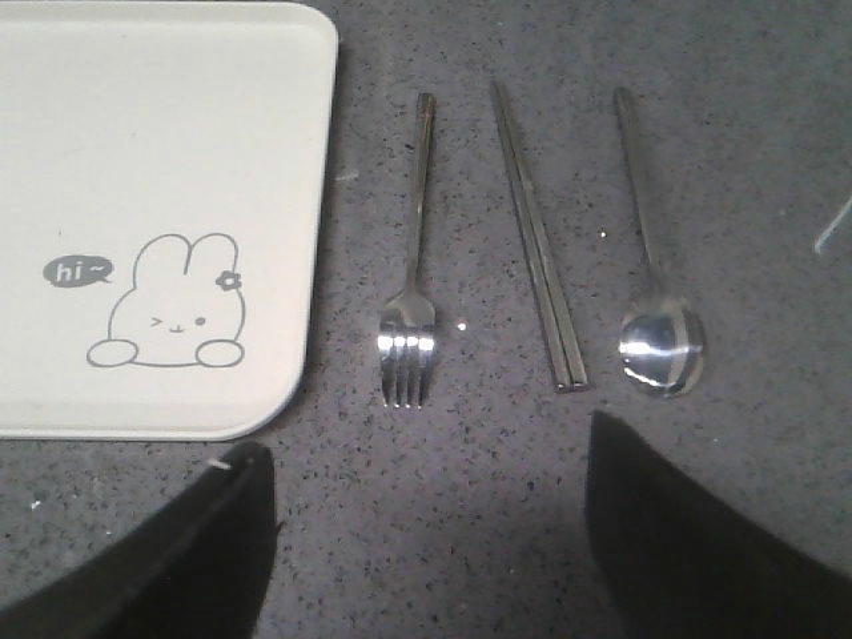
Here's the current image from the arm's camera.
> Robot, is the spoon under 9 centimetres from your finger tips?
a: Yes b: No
b: No
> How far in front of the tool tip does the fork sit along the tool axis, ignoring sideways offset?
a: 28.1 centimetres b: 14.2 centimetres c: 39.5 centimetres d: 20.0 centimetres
d: 20.0 centimetres
